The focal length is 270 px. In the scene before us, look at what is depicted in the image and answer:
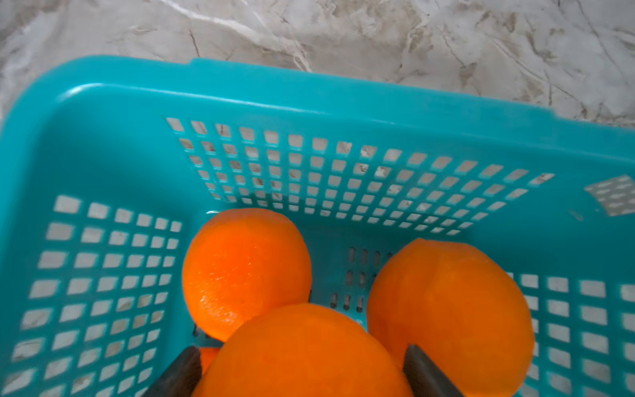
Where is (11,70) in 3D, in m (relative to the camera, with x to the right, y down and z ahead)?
(-0.248, -0.096, 0.206)

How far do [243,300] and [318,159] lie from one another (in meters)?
0.075

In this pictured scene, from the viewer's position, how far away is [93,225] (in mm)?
121

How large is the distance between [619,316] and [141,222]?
9.55 inches

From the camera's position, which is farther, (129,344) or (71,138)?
(129,344)

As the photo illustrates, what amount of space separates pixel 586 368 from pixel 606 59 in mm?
235

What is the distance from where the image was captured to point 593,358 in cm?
13.3

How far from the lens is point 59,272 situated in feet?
0.353

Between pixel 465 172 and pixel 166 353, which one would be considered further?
pixel 166 353

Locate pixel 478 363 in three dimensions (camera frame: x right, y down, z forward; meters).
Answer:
(0.068, 0.065, 0.117)

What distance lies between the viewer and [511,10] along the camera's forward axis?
9.65 inches

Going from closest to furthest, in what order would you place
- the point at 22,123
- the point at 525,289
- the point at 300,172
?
the point at 22,123, the point at 300,172, the point at 525,289

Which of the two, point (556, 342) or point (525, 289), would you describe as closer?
point (556, 342)

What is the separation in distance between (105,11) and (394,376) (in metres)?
0.315

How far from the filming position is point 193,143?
0.411 feet

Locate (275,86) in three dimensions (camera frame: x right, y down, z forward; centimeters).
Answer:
(-1.6, -3.8, 10.0)

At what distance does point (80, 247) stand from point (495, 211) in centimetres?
20.9

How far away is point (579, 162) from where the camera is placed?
10.7cm

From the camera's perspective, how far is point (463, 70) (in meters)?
0.231

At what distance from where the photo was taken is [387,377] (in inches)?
3.16

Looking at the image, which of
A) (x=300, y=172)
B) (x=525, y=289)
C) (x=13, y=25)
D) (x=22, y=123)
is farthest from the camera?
(x=13, y=25)

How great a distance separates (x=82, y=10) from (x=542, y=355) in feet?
1.317

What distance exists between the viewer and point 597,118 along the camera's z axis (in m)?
0.230
